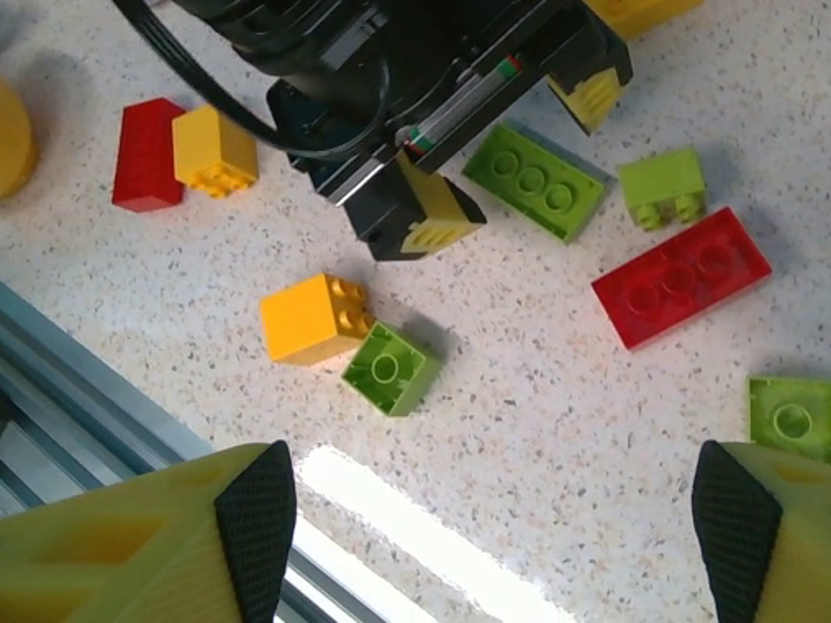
### Trimming the picture strip by strip from its bottom, does the red lego at (682, 276) survive longer than the long green lego at (535, 181)? Return JSON.
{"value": "no"}

### If the long green lego at (535, 181) stays put and the red lego at (682, 276) is nudged sideways toward it, is the red lego at (682, 276) nudged left or right? Return JSON.
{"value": "left"}

### Turning the picture a quarter turn clockwise, is the red lego at (682, 276) then above or below the long green lego at (535, 181)? Return JSON.
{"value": "below"}

